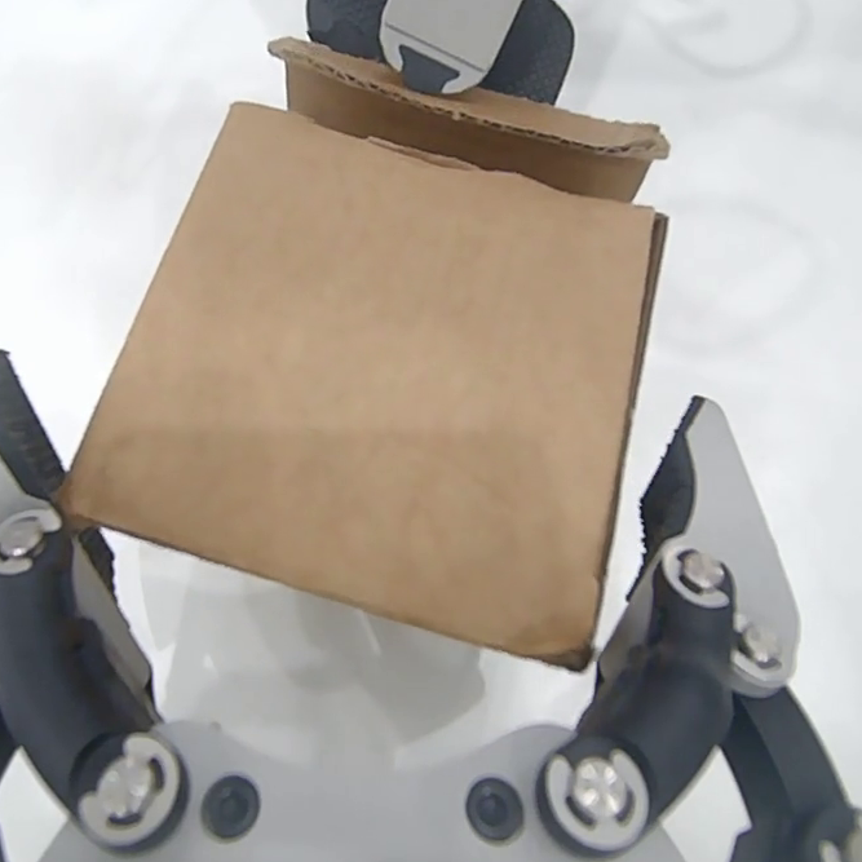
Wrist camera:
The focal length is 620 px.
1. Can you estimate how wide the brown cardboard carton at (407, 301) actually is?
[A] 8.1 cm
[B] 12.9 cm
A
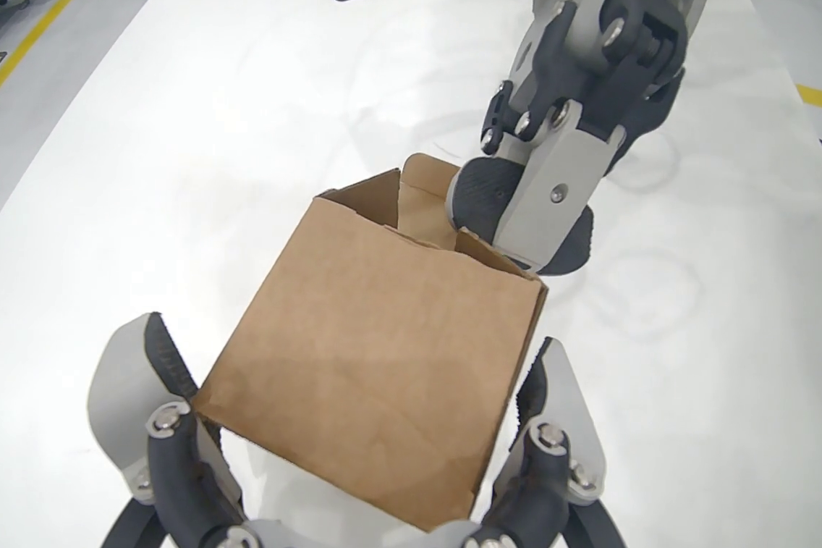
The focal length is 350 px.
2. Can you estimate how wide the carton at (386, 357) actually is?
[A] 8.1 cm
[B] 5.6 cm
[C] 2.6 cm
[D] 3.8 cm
A
